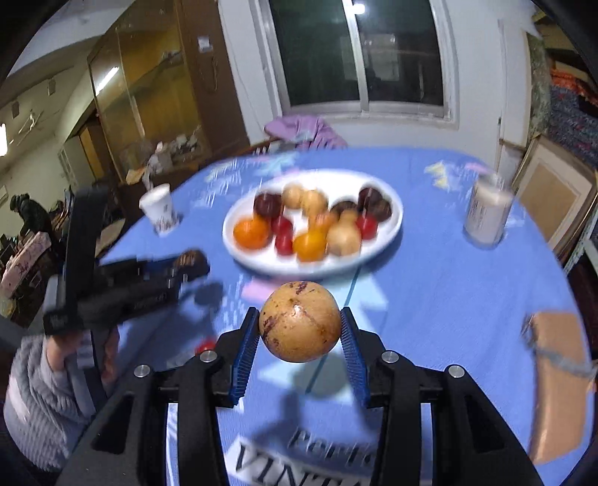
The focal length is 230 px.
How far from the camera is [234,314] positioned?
247 millimetres

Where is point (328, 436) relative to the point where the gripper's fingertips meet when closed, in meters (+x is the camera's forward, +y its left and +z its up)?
(0.009, -0.021, -0.105)

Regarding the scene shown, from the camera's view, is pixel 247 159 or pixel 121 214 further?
pixel 121 214

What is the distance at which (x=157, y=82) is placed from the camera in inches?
38.24

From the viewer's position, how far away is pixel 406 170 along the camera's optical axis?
443 millimetres

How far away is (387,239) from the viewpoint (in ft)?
0.803

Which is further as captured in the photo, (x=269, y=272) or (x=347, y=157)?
(x=347, y=157)

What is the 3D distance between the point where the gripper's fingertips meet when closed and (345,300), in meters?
0.119

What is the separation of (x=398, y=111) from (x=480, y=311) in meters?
1.402

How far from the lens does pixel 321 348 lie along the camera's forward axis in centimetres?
11.1

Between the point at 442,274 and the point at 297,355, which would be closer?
the point at 297,355

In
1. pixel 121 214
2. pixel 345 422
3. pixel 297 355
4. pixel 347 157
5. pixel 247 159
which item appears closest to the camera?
pixel 297 355

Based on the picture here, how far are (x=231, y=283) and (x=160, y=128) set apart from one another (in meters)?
1.717

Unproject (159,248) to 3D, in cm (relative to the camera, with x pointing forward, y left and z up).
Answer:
(38.5, 27.2, 1.2)

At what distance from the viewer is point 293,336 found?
0.107 metres

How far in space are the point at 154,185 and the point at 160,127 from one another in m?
0.498

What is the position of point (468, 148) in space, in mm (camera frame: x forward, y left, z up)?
(1006, -1018, 644)

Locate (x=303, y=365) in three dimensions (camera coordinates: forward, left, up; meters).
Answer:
(0.192, -0.002, -0.100)

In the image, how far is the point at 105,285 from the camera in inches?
5.24

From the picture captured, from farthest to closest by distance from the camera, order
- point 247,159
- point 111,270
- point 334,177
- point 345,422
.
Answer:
point 247,159, point 334,177, point 111,270, point 345,422

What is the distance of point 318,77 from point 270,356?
1.587 metres

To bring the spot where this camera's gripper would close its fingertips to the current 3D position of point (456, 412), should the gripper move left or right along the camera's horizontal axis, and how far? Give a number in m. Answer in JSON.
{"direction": "right", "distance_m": 0.047}

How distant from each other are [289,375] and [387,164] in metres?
0.481

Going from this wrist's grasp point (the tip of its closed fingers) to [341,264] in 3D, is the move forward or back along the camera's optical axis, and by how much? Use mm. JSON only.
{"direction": "forward", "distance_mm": 100}

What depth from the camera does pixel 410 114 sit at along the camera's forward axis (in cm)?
111.0

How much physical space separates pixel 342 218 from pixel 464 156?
0.470 m

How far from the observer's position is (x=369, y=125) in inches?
46.60
